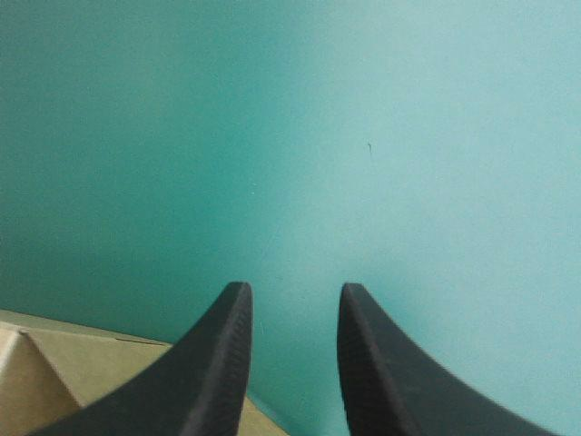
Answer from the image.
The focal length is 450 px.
For pixel (93,296) versus pixel (544,188), closer to the camera is pixel (544,188).
Between pixel (112,409) and pixel (58,17), the more distant from the lens is pixel (58,17).
The distance from the camera to pixel (60,219) comes out to 380 millimetres.
